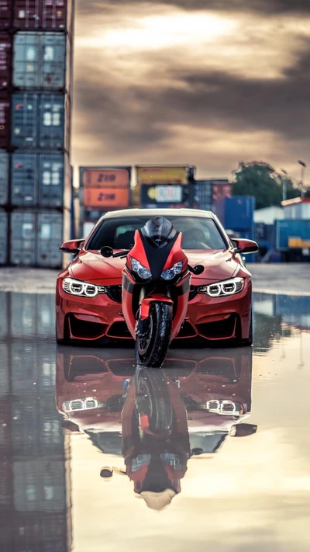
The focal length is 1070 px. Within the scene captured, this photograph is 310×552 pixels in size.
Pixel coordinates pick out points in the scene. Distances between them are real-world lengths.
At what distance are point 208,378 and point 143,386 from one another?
2.28 feet

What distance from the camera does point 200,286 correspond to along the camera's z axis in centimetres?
1027

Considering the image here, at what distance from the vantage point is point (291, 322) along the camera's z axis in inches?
594

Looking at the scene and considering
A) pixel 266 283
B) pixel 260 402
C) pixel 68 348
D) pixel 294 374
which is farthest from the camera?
pixel 266 283

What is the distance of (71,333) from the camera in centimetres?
1070

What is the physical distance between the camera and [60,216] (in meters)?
45.2

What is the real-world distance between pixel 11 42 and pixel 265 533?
41405mm

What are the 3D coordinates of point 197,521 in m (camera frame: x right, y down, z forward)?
(0.16, 0.94, 4.12)

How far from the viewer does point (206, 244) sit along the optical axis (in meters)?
11.7

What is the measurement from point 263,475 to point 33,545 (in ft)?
4.76

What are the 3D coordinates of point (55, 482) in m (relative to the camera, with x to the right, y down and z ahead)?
(-0.44, 0.91, 4.76)

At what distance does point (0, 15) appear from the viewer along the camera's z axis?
43688 millimetres

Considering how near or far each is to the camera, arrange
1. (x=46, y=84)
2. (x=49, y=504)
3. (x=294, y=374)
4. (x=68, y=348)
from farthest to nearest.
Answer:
(x=46, y=84) → (x=68, y=348) → (x=294, y=374) → (x=49, y=504)

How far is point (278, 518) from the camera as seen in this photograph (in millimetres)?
4191

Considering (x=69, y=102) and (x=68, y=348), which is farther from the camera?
(x=69, y=102)

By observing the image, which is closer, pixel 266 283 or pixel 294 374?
pixel 294 374

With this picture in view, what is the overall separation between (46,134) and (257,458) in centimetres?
3988

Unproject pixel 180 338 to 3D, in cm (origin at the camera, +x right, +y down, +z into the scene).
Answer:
(25, 59, 1027)

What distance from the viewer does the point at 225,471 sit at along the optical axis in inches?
197

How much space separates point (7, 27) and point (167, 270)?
36.5 m

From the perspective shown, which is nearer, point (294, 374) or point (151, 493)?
point (151, 493)

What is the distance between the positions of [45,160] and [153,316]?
120ft

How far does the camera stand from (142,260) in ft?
29.1
